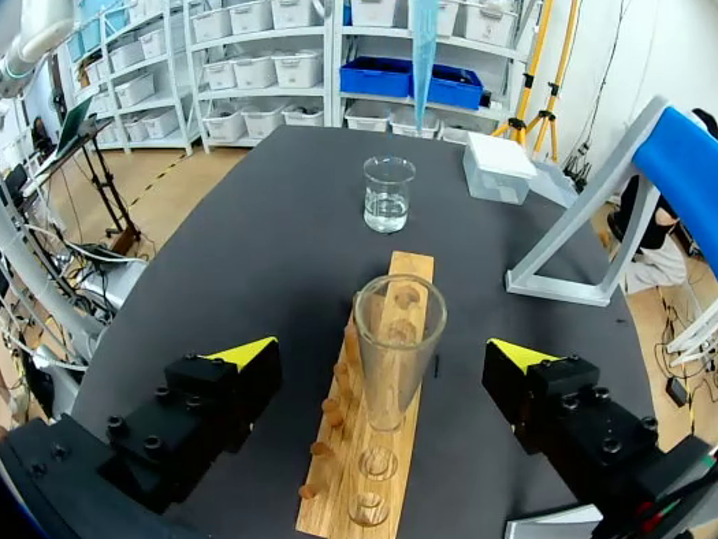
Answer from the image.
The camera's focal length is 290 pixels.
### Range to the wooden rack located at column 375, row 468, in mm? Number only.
184

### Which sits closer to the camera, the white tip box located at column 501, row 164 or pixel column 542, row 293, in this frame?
pixel column 542, row 293

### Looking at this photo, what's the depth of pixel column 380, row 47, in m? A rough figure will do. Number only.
1.68

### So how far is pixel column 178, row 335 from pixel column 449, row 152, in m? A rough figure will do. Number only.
0.57

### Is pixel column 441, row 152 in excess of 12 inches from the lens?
yep

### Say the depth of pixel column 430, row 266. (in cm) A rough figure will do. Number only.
23

